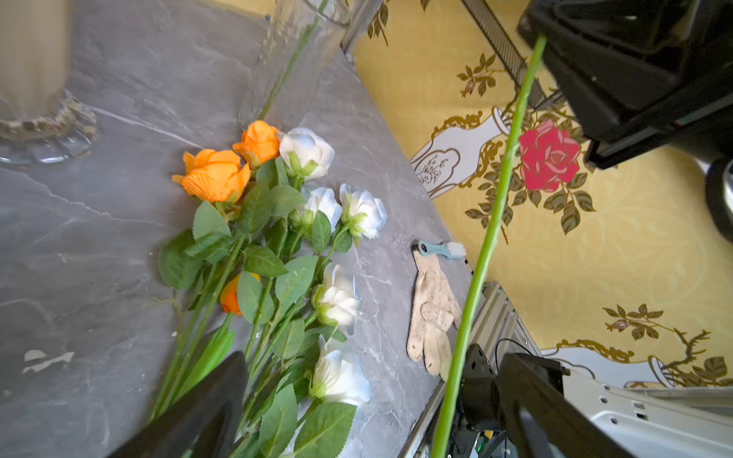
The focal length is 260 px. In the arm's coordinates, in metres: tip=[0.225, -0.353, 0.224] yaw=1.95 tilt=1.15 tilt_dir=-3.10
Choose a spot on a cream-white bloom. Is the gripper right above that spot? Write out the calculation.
Cream-white bloom: at (306, 153)
Going straight down, the gripper lands at: (230, 385)
Gap right in the image ≈ 0.012 m
Gap up in the image ≈ 0.238 m
Image right, in the arm's axes = (cos(yaw), sin(yaw)) = (cos(1.95), sin(1.95)) = (-0.370, 0.929)
Image up, in the arm's axes = (-sin(yaw), cos(yaw)) = (-0.929, -0.370)
Move = gap right × image right + gap up × image up = 0.012 × (-0.370, 0.929) + 0.238 × (-0.929, -0.370) = (-0.226, -0.077) m
New position = tip + move = (0.225, -0.353) + (-0.226, -0.077) = (-0.001, -0.430) m
Length of the move = √((-0.226)² + (-0.077)²) = 0.239 m
Lined up (within 0.02 m)? 0.239 ≥ 0.02, so no
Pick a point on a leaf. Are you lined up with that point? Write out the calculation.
Leaf: at (326, 426)
Going straight down, the gripper lands at: (230, 385)
Gap right in the image ≈ 0.077 m
Gap up in the image ≈ -0.029 m
Image right, in the arm's axes = (cos(yaw), sin(yaw)) = (cos(1.95), sin(1.95)) = (-0.370, 0.929)
Image up, in the arm's axes = (-sin(yaw), cos(yaw)) = (-0.929, -0.370)
Move = gap right × image right + gap up × image up = 0.077 × (-0.370, 0.929) + (-0.029) × (-0.929, -0.370) = (-0.002, 0.082) m
New position = tip + move = (0.225, -0.353) + (-0.002, 0.082) = (0.223, -0.271) m
Length of the move = √((-0.002)² + 0.082²) = 0.082 m
Lined up (within 0.02 m)? 0.082 ≥ 0.02, so no
